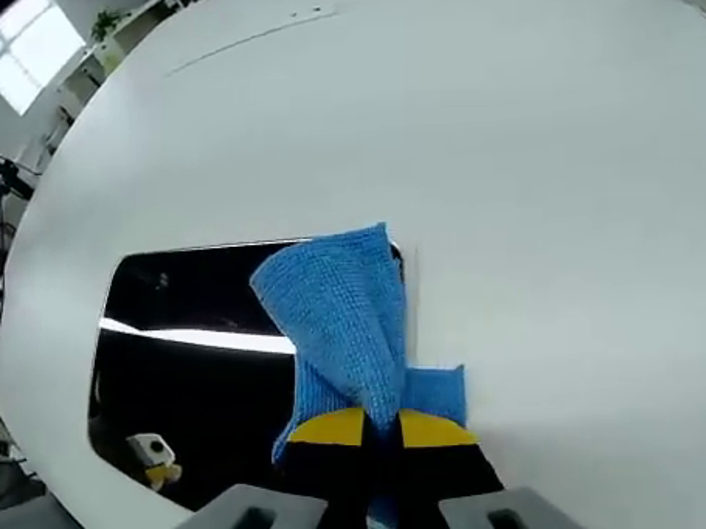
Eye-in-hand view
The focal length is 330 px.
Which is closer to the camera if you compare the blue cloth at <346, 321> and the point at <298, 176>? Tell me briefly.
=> Going with the blue cloth at <346, 321>.
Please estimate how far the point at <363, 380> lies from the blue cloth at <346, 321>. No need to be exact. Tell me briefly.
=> Roughly 2 centimeters.
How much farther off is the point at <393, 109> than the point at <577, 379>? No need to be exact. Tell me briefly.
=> By about 9 centimeters.
